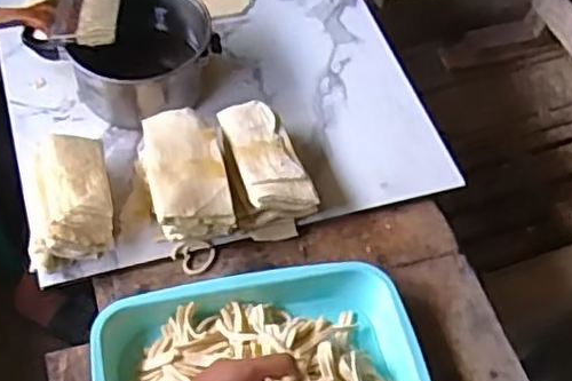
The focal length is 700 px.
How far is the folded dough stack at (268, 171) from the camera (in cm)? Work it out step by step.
Edges: (255, 100), (285, 239)
Physical size: about 15.6 cm
Size in the image = sqrt((285 - 255)^2 + (239 - 100)^2) = 142 px
Depth = focal length * physical size / size in the image = 700 * 15.6 / 142 = 76.9 cm
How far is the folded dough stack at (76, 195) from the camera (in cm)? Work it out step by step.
Edges: (49, 135), (52, 270)
Physical size: about 14.3 cm
Size in the image = sqrt((52 - 49)^2 + (270 - 135)^2) = 135 px
Depth = focal length * physical size / size in the image = 700 * 14.3 / 135 = 74.1 cm
